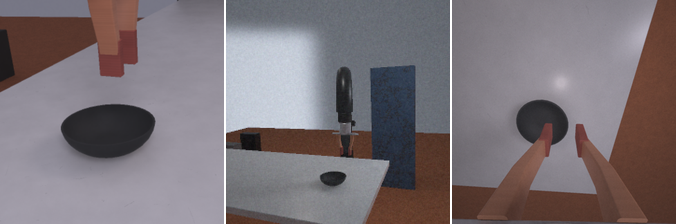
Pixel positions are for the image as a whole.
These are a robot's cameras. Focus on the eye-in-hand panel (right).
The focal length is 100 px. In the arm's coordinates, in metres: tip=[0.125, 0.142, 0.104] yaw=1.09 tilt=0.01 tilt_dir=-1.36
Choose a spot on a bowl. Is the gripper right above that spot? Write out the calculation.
Bowl: pixel (537, 118)
Where the gripper would land: (565, 103)
Gap right in the image ≈ -0.072 m
Gap up in the image ≈ -0.042 m
Image right, in the arm's axes = (cos(yaw), sin(yaw)) = (cos(1.09), sin(1.09)) = (0.462, 0.887)
Image up, in the arm's axes = (-sin(yaw), cos(yaw)) = (-0.887, 0.462)
Move = gap right * image right + gap up * image up = -0.072 * (0.462, 0.887) + (-0.042) * (-0.887, 0.462) = (0.004, -0.083) m
Target = tip + move = (0.125, 0.142) + (0.004, -0.083) = (0.129, 0.059) m
Distance to move = sqrt(0.004^2 + (-0.083)^2) = 0.083 m
Lined up (within 0.02 m)? 0.083 >= 0.02, so no
